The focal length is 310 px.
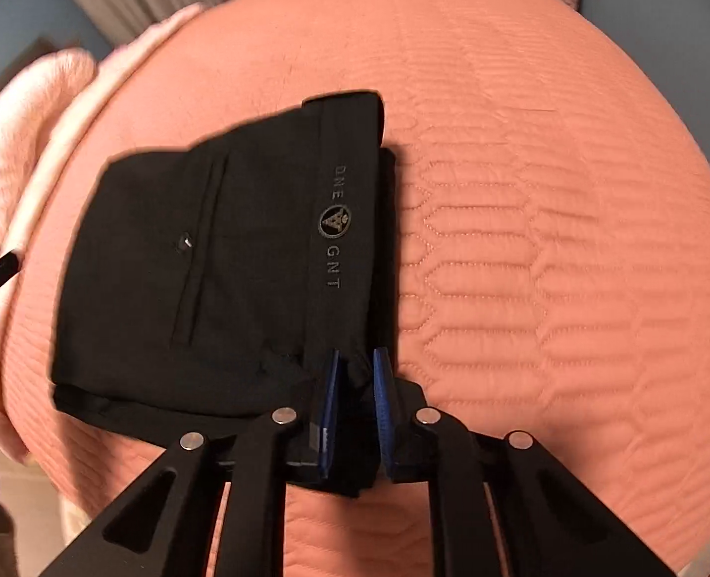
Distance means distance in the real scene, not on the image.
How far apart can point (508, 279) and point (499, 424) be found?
72 mm

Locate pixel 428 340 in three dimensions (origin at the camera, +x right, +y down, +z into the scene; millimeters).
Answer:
(35, 25, 141)

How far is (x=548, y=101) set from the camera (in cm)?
17.8

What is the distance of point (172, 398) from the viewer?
150 millimetres

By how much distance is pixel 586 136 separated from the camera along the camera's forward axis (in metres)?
0.159

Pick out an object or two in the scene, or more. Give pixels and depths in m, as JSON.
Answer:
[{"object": "folded black trousers", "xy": [219, 265], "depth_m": 0.169}, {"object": "salmon quilted bedspread", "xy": [556, 255], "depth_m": 0.139}]

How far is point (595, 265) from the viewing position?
0.430 ft

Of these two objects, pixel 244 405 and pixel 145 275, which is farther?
pixel 145 275

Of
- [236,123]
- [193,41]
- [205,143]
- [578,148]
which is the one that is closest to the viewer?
[578,148]

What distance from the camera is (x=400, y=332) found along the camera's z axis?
0.145 m

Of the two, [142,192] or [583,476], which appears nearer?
[583,476]

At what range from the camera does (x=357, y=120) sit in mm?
162

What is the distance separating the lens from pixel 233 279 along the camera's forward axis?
0.538 ft

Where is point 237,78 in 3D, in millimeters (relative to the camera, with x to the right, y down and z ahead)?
(-147, -260, 294)

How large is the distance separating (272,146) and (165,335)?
0.141m

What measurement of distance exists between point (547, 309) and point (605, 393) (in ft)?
0.187

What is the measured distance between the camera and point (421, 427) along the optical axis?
2.88 inches

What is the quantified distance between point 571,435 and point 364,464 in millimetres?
100
